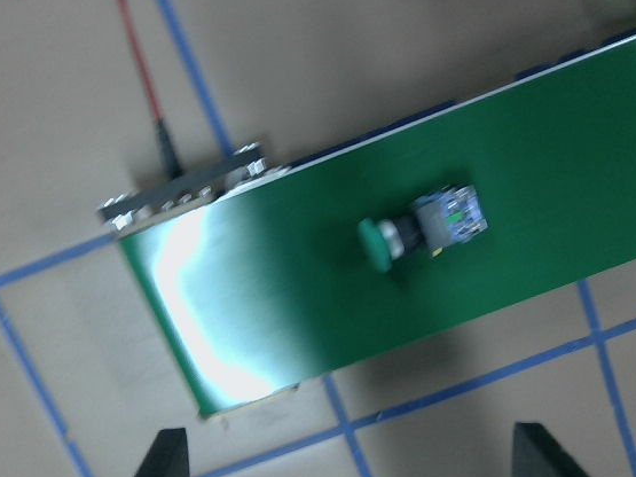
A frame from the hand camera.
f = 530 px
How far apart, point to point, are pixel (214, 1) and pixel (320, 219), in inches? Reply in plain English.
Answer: The real-world distance between pixel (214, 1) and pixel (320, 219) is approximately 8 in.
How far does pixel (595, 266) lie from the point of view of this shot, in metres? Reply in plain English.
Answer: Pixel (595, 266) sits 0.39 m from the camera.
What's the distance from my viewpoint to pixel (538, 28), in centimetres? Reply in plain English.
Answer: From where the picture was taken, pixel (538, 28) is about 43 cm away.
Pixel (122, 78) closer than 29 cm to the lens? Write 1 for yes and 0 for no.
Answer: 0
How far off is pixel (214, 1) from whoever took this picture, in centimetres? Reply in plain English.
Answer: Pixel (214, 1) appears at a camera distance of 41 cm.
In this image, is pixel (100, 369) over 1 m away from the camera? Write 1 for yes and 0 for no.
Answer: 0
